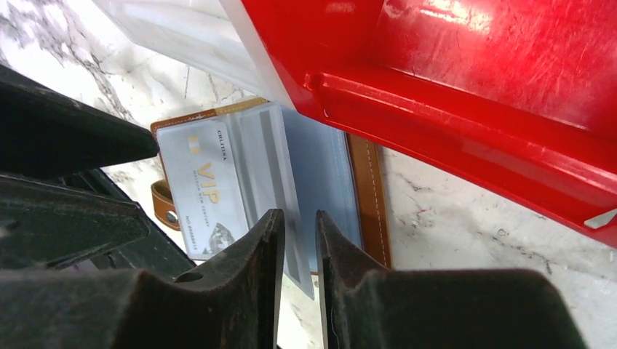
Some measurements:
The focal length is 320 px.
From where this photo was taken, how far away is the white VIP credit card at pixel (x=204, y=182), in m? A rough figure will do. roughly 0.20 meters
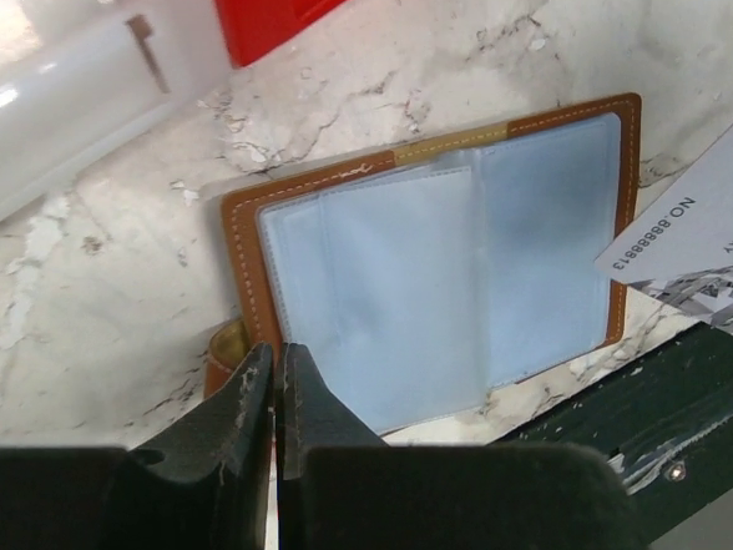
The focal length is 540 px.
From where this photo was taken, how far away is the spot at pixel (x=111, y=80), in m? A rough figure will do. roughly 0.10 meters
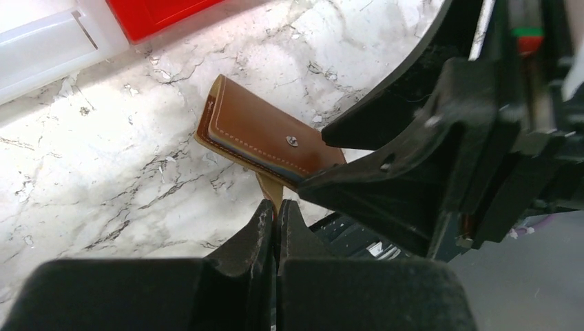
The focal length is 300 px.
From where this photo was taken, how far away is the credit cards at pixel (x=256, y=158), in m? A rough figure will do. roughly 0.17 meters
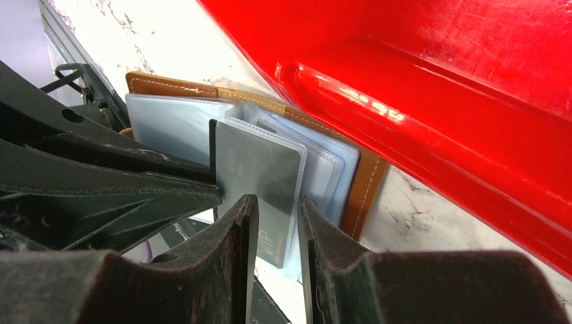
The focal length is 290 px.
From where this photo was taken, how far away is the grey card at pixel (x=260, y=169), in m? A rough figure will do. roughly 0.15 meters
